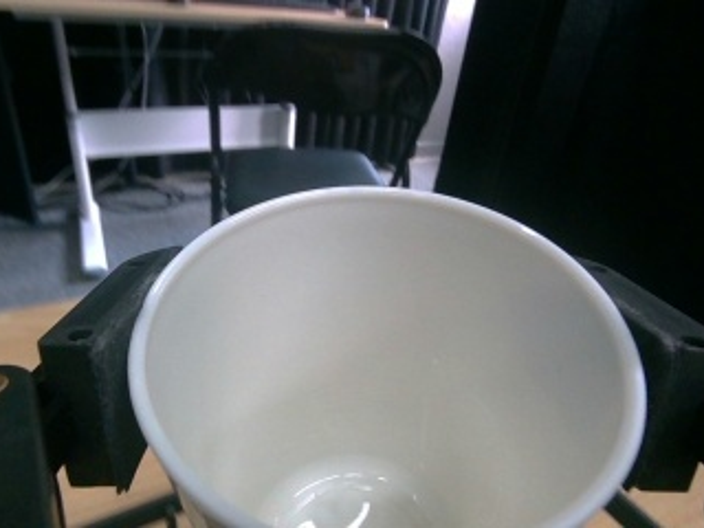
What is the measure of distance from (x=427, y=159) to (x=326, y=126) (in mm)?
737

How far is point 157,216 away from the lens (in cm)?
174.3

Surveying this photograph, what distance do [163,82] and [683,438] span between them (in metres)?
1.983

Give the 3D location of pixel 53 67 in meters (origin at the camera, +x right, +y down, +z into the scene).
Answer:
(-1.013, -0.671, 1.528)

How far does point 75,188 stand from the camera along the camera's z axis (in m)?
1.802

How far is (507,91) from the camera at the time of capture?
1.265 metres

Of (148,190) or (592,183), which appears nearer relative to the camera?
(592,183)

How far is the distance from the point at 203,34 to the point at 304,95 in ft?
3.739

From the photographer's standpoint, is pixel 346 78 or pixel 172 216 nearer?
pixel 346 78

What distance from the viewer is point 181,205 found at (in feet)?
6.063

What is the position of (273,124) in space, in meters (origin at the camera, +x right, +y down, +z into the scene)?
(-0.286, -0.509, 1.716)

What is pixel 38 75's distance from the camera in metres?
1.522

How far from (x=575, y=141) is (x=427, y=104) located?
25.28 inches

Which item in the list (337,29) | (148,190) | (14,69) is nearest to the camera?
(337,29)

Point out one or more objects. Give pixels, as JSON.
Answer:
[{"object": "cup", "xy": [388, 364]}, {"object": "folding chair", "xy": [311, 113]}]

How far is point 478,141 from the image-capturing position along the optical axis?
133.2 centimetres

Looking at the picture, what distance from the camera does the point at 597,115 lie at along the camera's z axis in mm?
1288

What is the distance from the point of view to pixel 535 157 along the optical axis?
1340 millimetres
